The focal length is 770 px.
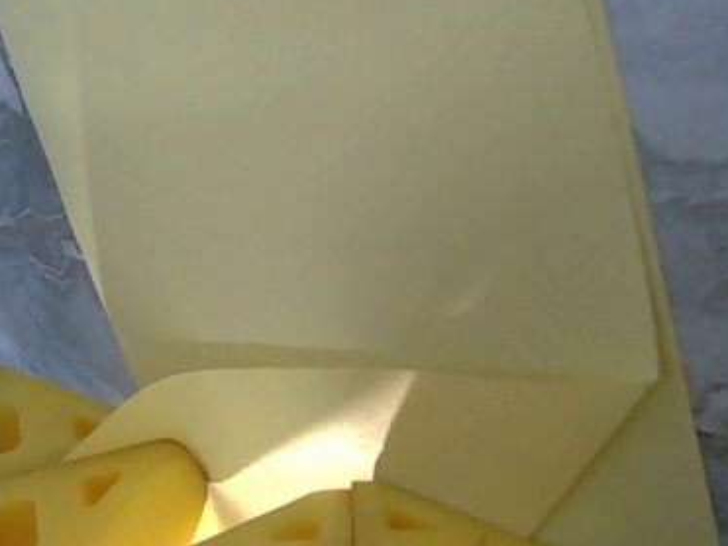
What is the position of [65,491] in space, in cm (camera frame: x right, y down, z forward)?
(-4.2, 3.1, 10.8)

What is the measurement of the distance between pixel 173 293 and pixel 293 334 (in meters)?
0.027

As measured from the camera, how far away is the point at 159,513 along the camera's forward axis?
0.111m

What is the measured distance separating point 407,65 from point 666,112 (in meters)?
0.023

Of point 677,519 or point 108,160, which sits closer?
point 677,519

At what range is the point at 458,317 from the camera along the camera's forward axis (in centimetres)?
7.3

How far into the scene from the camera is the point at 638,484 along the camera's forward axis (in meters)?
0.065

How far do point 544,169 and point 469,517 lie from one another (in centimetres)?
4.0

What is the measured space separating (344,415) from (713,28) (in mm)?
59

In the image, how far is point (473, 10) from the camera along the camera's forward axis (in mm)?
60

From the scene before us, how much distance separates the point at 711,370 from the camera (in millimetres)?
57

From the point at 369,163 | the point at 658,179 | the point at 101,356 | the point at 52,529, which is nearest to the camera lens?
the point at 658,179

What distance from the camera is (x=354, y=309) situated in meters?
0.084

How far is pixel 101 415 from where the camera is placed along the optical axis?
123 mm

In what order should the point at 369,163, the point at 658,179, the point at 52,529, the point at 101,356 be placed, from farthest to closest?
the point at 101,356 → the point at 52,529 → the point at 369,163 → the point at 658,179

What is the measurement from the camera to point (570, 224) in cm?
6.1

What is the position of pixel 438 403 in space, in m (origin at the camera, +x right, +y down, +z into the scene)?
(0.008, 0.013, 0.079)

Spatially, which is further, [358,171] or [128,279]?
[128,279]

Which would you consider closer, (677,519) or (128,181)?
(677,519)

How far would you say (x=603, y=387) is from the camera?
0.064 m

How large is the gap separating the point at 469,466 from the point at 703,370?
0.029 meters

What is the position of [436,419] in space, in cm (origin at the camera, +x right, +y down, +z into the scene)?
(0.7, 1.5, 8.0)

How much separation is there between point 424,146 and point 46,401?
85 mm
